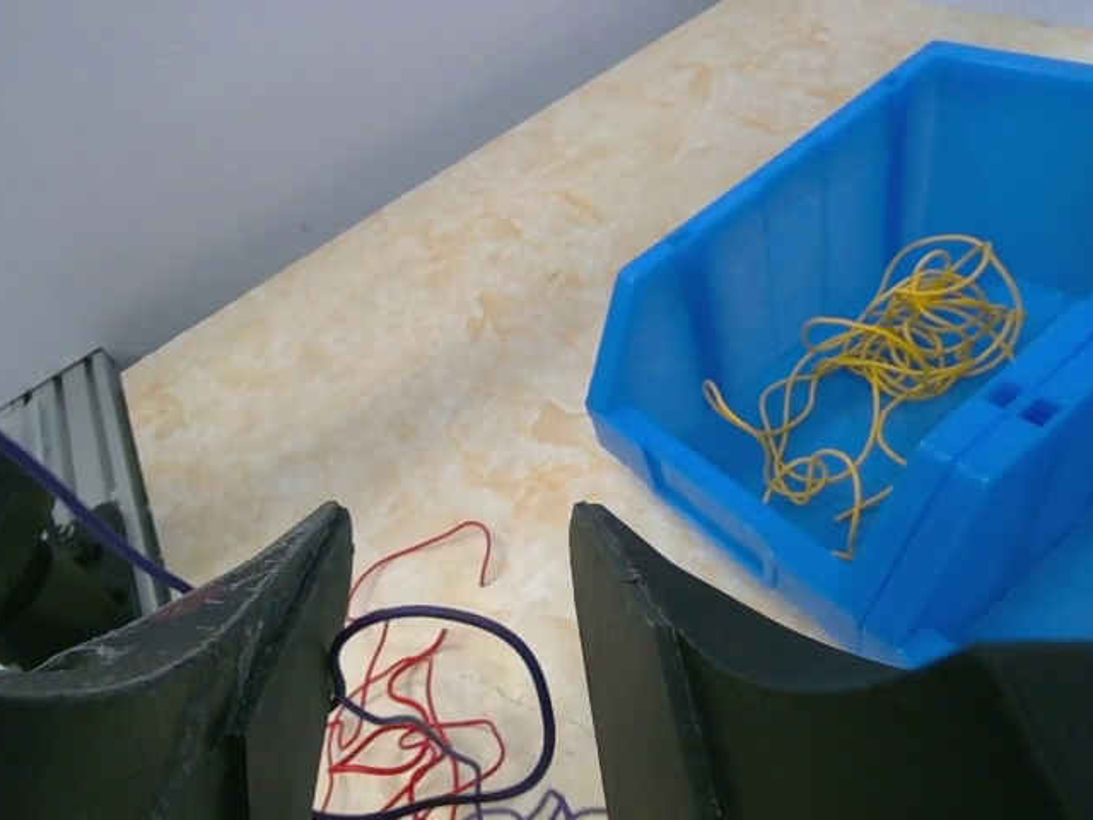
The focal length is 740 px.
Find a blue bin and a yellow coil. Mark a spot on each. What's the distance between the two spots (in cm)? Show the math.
Blue bin: at (1034, 152), depth: about 33.1 cm
Yellow coil: at (933, 333), depth: about 32.8 cm
Gap in the image plane: about 9.6 cm
Depth gap = 33.1 - 32.8 = 0.3 cm
Total distance = sqrt(gap in the image plane^2 + depth gap^2) = sqrt(9.6^2 + 0.3^2) = 9.6 cm
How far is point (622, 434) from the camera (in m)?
0.34
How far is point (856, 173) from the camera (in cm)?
35.5
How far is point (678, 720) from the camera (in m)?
0.08
